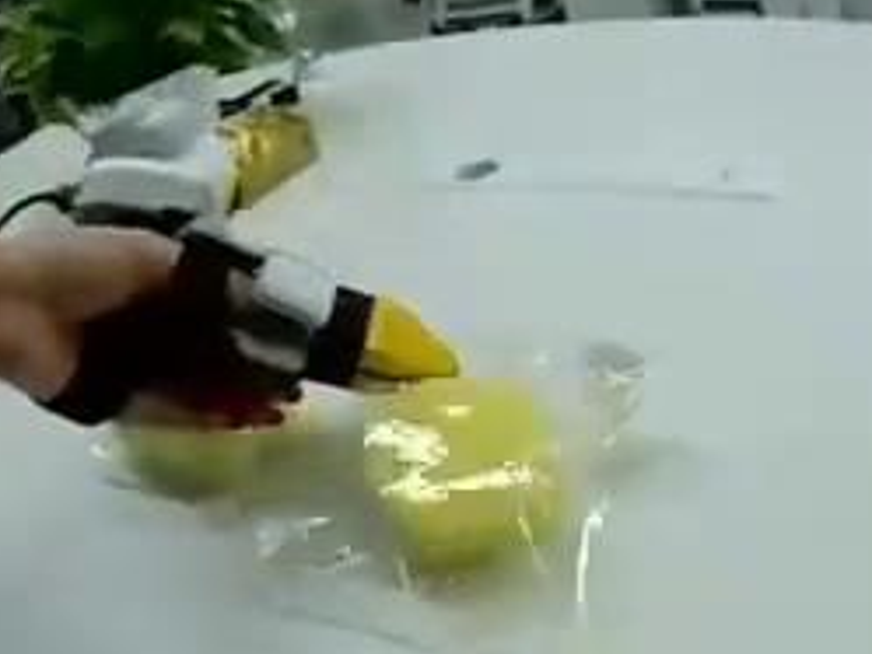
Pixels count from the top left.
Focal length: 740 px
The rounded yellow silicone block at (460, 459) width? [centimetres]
Best guess: 6.9 centimetres.
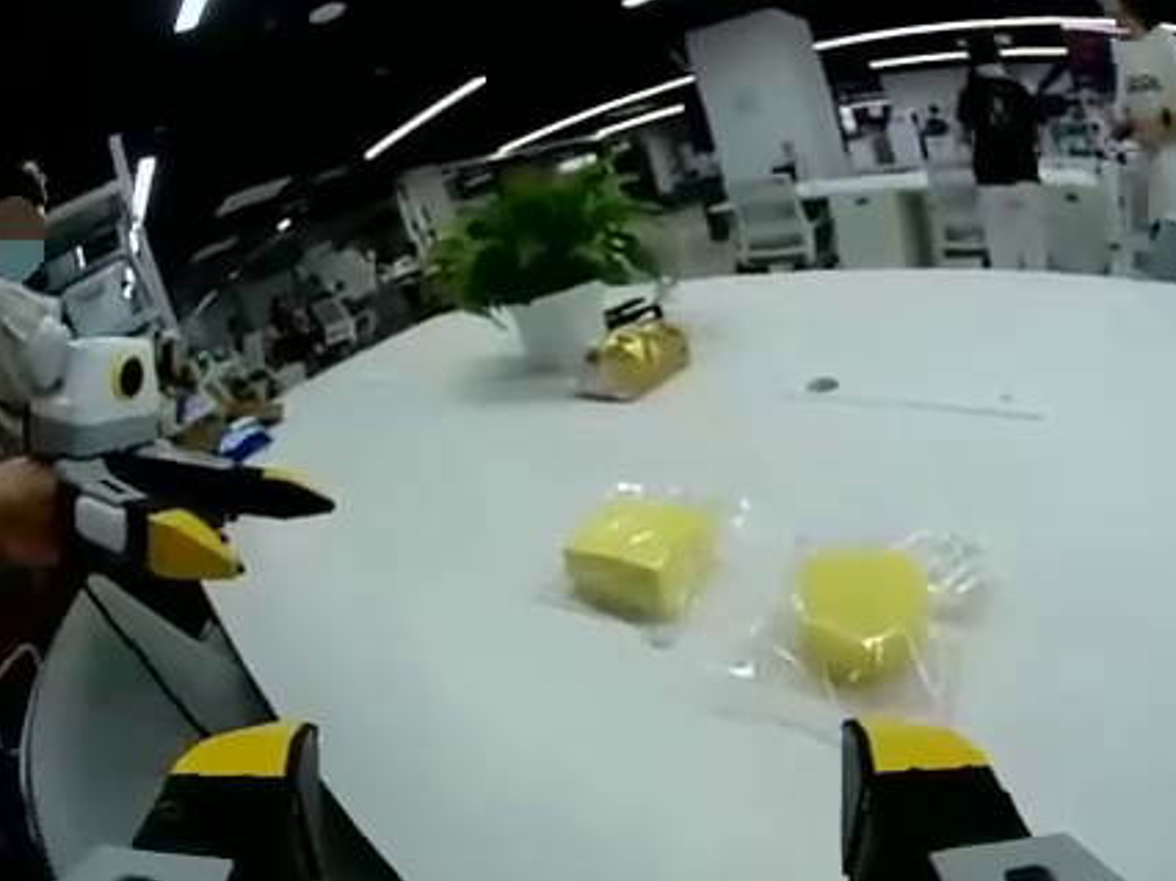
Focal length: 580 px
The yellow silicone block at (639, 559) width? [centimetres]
Best guess: 10.1 centimetres.
